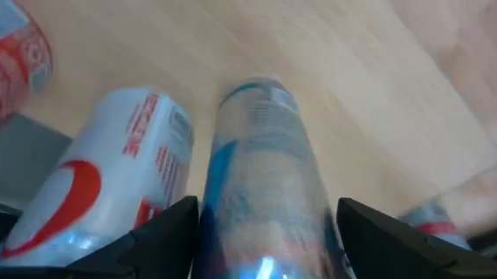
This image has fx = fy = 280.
For a robot that picked up the Diet Coke can @ column 116, row 181, which way would it carry it to reach the canned beverage @ column 6, row 56, left or right in the frame? left
Take the Diet Coke can @ column 116, row 181 as the reference point: in the frame, is the canned beverage @ column 6, row 56 up or down from it? up
